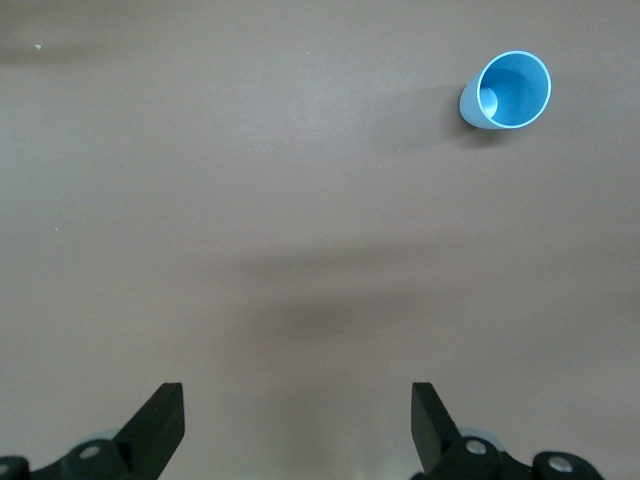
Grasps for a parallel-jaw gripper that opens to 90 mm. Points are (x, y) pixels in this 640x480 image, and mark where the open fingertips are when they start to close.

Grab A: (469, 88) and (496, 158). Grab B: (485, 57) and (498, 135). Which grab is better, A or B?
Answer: B

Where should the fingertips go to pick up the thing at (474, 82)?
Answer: [[494, 54], [517, 130]]

